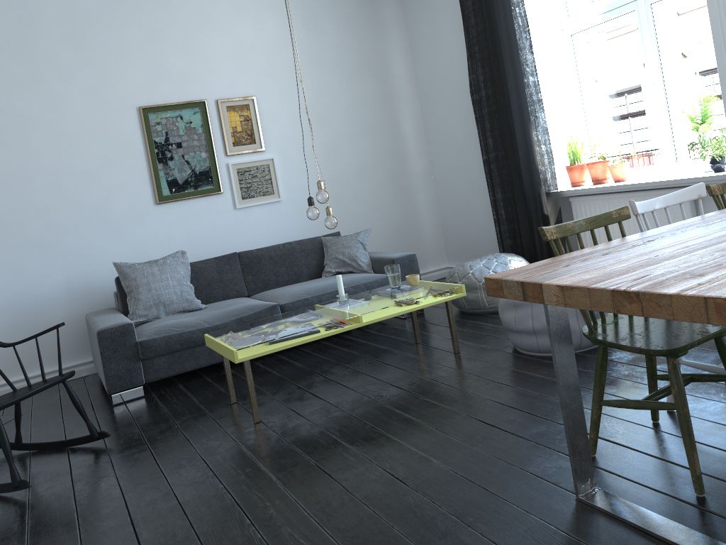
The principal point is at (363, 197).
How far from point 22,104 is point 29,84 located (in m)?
0.17

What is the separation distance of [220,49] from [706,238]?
4422mm

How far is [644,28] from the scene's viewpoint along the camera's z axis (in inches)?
180

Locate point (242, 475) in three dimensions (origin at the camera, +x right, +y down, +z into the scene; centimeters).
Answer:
(-49, 112, 253)

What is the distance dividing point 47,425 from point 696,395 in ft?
11.4

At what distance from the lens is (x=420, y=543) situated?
73.0 inches

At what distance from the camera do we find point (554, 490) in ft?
6.62

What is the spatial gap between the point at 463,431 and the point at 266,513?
866 mm

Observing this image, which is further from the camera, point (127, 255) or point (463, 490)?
point (127, 255)

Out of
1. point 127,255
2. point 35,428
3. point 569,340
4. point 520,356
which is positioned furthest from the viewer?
point 127,255

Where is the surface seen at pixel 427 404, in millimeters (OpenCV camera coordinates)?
(305, 979, 2967)

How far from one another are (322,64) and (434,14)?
1.17m

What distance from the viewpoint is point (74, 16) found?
4.95m

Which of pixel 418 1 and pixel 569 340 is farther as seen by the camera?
pixel 418 1

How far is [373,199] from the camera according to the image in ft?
20.0

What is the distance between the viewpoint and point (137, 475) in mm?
2717

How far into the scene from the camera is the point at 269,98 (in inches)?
223

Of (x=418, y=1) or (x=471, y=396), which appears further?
(x=418, y=1)

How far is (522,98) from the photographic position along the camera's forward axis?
494cm

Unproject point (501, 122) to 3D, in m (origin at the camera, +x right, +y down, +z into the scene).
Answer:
(1.15, -0.63, 5.18)

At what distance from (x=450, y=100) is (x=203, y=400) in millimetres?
3598

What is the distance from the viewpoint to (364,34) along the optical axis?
6163mm

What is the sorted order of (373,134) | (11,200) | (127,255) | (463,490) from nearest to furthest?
(463,490) < (11,200) < (127,255) < (373,134)
